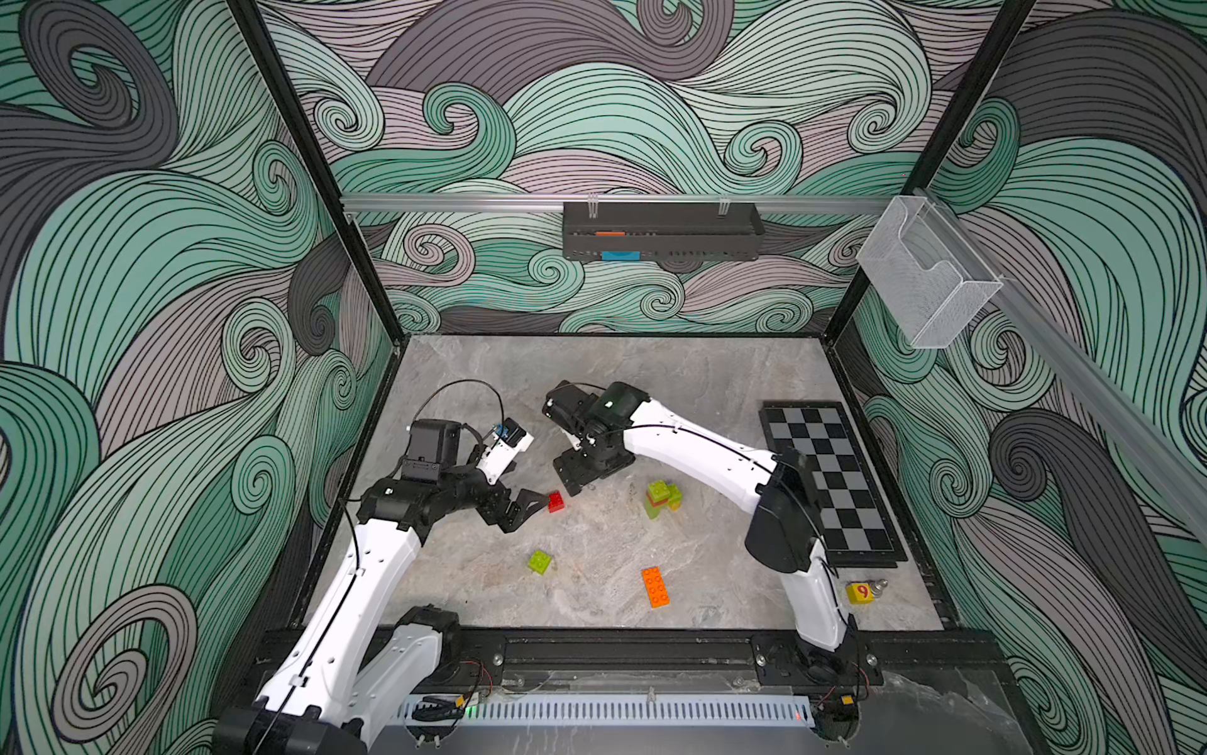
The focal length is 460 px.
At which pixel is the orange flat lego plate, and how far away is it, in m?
(653, 579), 0.829 m
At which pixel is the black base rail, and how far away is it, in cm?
(480, 654), 75.5 cm
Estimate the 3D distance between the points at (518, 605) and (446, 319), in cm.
75.1
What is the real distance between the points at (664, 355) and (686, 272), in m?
0.220
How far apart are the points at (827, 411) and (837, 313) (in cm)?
33.1
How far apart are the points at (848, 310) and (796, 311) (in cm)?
12.2
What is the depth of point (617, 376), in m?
1.145
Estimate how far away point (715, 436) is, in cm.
55.2
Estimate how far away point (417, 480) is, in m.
0.586
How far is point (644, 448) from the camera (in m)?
0.585
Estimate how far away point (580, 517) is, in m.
0.914
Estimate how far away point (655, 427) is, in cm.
56.5
